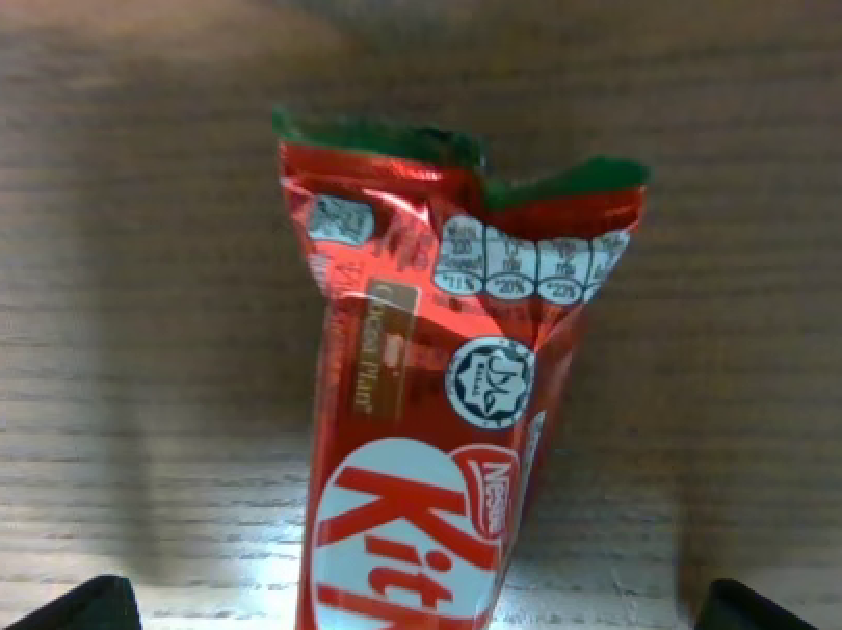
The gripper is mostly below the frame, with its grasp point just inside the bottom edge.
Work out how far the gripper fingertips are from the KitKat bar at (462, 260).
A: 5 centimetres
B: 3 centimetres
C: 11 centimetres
A
